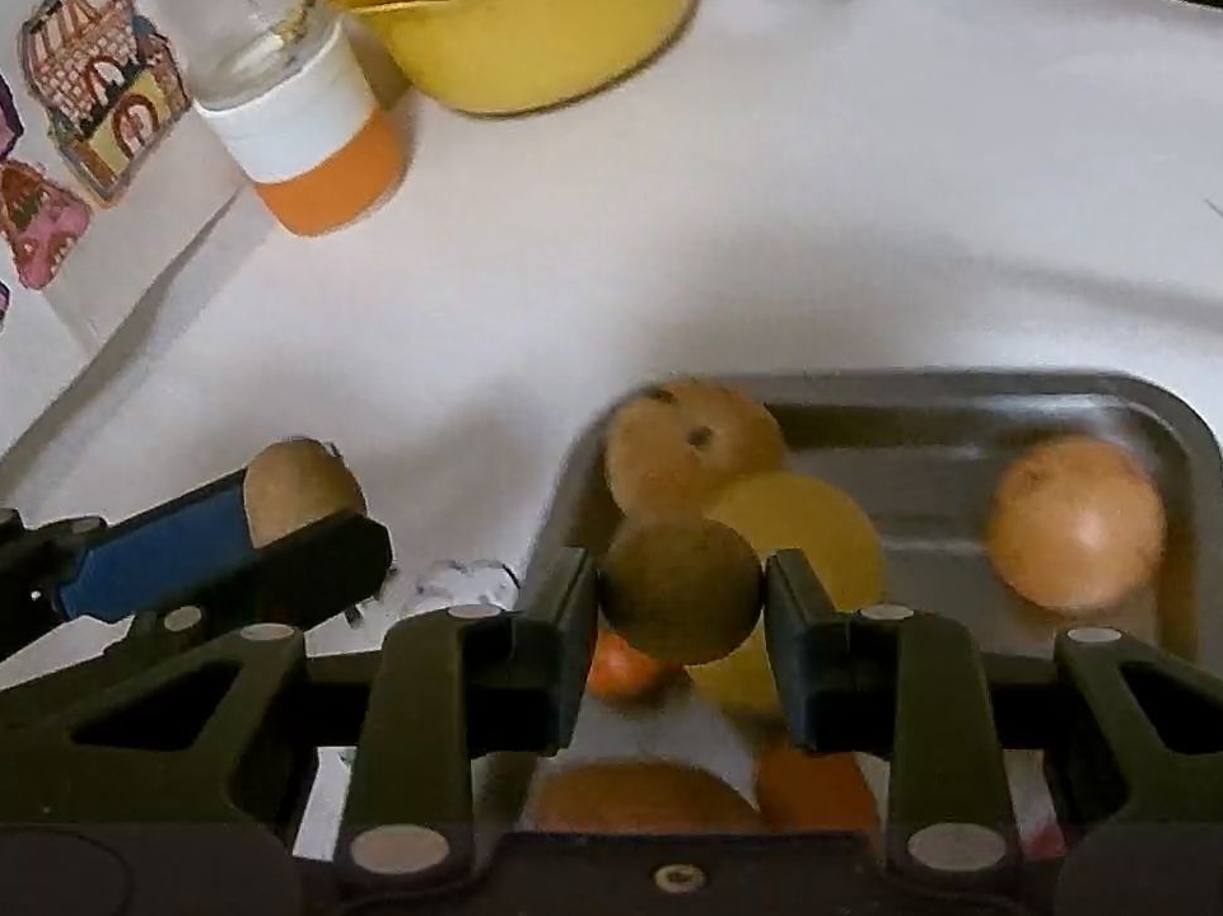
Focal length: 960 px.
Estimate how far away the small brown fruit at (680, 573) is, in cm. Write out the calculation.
Real span ≈ 2.3 cm
Edge pixels: (680, 519), (680, 667)
Span in the image = 667 − 519 = 148 px
Distance from the camera = focal length × real span / span in the image = 960 × 2.3 / 148 = 14.9 cm
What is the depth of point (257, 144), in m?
0.42
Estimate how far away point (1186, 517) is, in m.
0.23
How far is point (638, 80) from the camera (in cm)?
48.6
